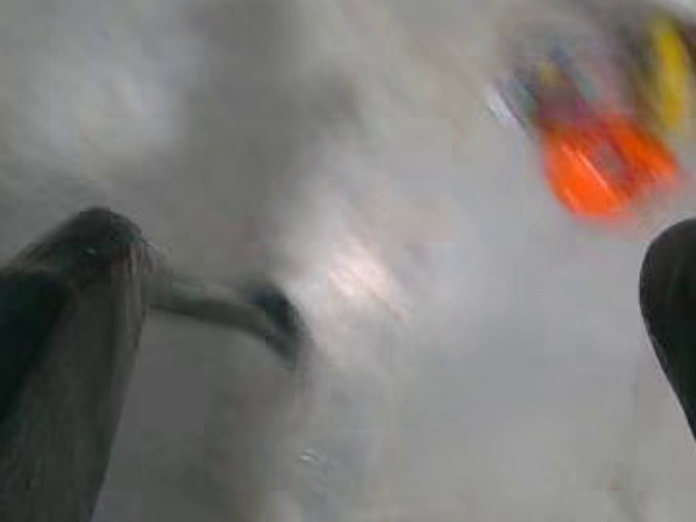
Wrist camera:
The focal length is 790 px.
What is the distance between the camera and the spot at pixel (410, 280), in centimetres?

63.7

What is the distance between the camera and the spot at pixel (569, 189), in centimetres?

62.7

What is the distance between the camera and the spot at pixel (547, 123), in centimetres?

61.9

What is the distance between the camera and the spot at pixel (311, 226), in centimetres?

63.0

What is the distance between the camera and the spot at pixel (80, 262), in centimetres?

8.0

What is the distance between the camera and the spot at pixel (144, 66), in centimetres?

61.0

